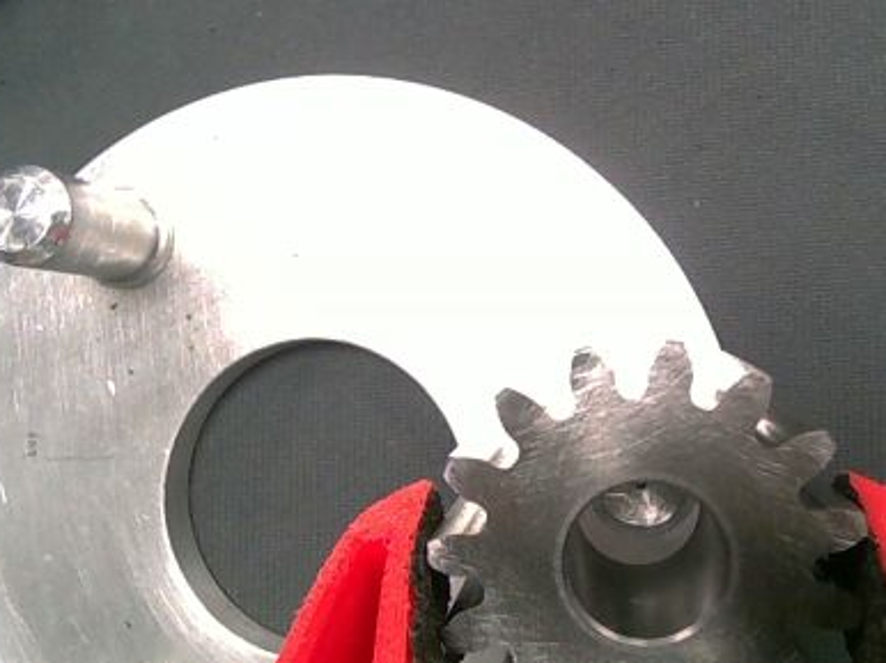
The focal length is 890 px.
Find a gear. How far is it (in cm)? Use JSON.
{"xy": [650, 540], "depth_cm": 9.1}
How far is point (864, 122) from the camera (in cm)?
14.0
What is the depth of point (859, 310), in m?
0.138
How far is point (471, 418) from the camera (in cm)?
13.7
